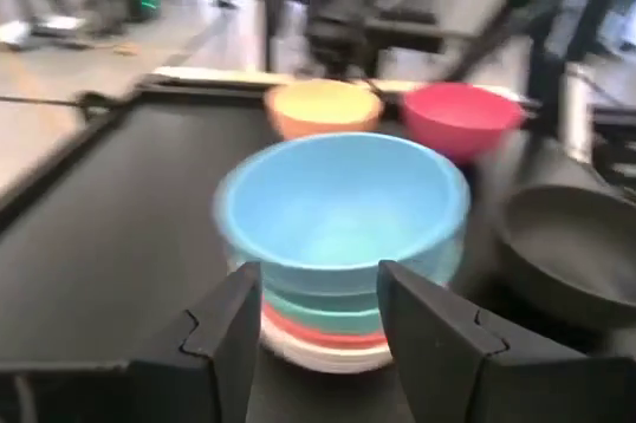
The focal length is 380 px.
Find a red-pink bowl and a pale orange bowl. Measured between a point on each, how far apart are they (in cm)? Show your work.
Red-pink bowl: pixel (485, 117), depth: about 54.8 cm
Pale orange bowl: pixel (319, 105), depth: about 55.2 cm
Difference across the image: about 23.9 cm
Depth difference = 55.2 - 54.8 = 0.4 cm
Straight-line distance = sqrt(difference across the image^2 + depth difference^2) = sqrt(23.9^2 + 0.4^2) = 23.9 cm
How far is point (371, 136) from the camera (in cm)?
28.9
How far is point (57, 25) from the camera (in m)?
3.77
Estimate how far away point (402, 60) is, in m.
0.97
